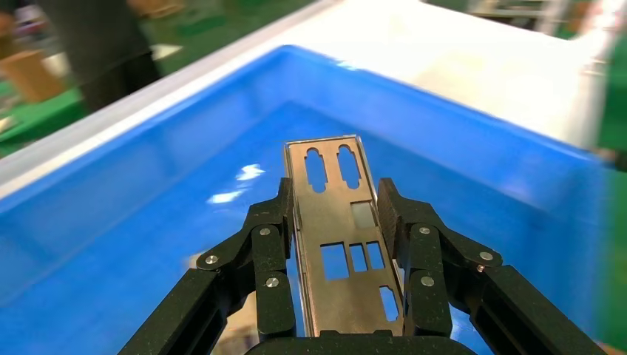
**Question:** Tell me how far into the scene the point at (55, 288) sits, measured from the camera.
**Answer:** 27.4 centimetres

**Question:** What depth does the camera see the point at (4, 123) at?
**Answer:** 128.5 centimetres

**Question:** Please tell me the depth of the point at (516, 149) as seen from the camera.
**Answer:** 29.8 centimetres

**Question:** Who's closer to the camera, the point at (201, 47) or the point at (274, 132)?
**Answer:** the point at (274, 132)

**Question:** Range to the point at (239, 211)?
**Answer:** 32.5 centimetres

**Question:** Tell me the distance between the camera and the point at (413, 25).
**Answer:** 61.2 centimetres

**Question:** distance from the point at (413, 25) to the point at (274, 132)?
**Answer:** 39.3 centimetres

